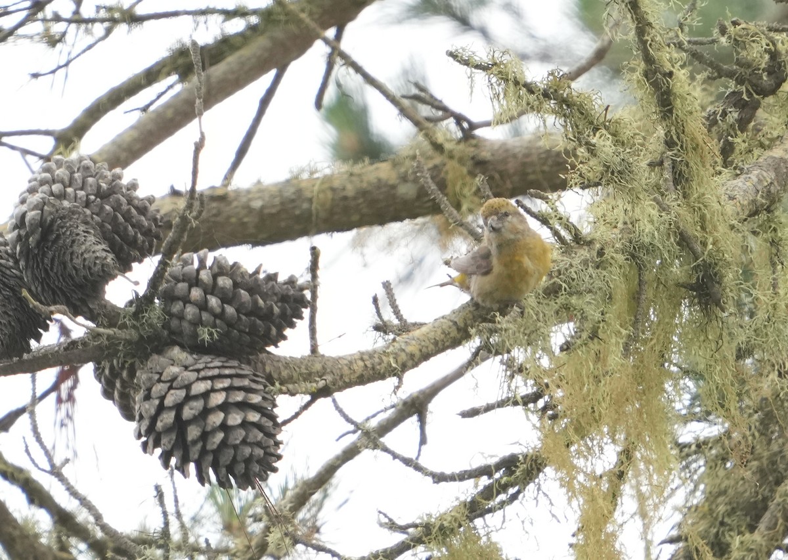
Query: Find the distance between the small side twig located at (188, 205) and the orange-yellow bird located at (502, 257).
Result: The distance is about 0.360 meters.
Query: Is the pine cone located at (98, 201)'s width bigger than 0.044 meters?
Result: Yes
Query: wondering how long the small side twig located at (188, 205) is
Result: Roughly 0.168 meters at its longest.
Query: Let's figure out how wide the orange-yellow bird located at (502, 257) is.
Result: Roughly 0.060 meters.
